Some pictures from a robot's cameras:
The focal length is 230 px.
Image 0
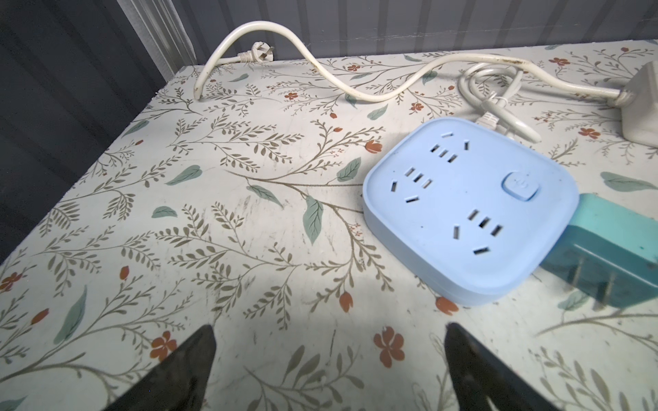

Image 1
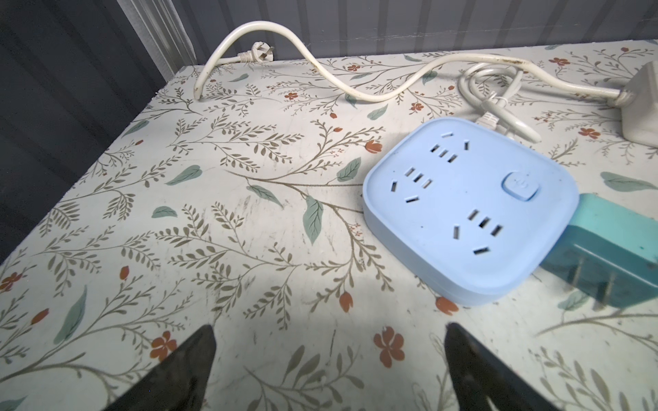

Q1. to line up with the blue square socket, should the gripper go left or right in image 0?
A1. right

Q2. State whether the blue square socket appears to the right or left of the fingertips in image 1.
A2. right

